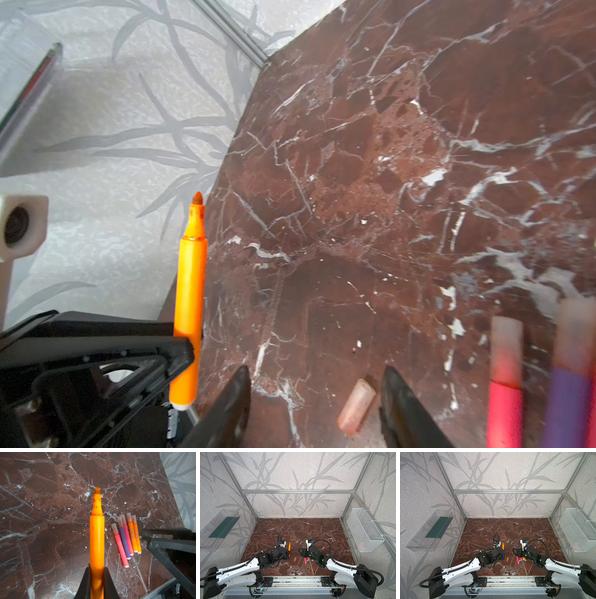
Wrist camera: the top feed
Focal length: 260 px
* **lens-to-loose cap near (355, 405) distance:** 203 millimetres
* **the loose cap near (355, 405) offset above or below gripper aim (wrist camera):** down 119 millimetres
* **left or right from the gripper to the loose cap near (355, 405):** right
